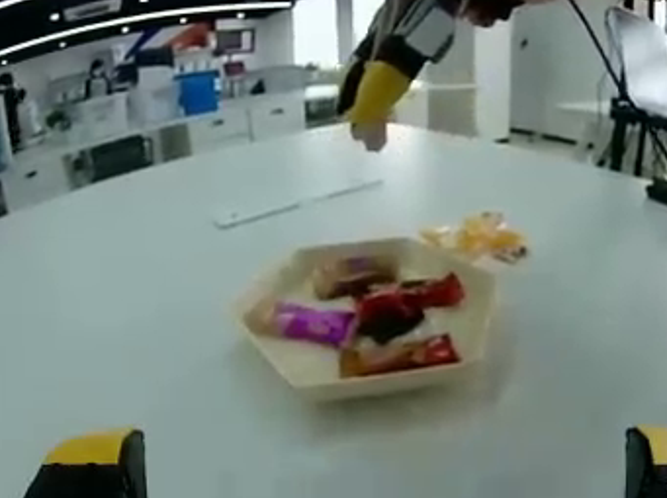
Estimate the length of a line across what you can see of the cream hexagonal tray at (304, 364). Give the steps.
Physical span ~ 20.9 cm
Opposite edges: (243, 331), (494, 306)
Span in the image = sqrt((494 - 243)**2 + (331 - 306)**2) = 252 px
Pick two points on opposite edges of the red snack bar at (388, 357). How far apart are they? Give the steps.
Physical span ~ 8.3 cm
Opposite edges: (339, 365), (455, 348)
Span in the image = sqrt((455 - 339)**2 + (365 - 348)**2) = 117 px
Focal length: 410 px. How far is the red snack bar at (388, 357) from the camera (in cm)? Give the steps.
Depth = focal length * physical span / span in the image = 410 * 8.3 / 117 = 29.1 cm
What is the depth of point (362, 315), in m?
0.326
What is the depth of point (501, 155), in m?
0.902
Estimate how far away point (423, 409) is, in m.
0.262
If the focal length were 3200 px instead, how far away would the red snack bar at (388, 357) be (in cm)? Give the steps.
Depth = focal length * physical span / span in the image = 3200 * 8.3 / 117 = 227.0 cm
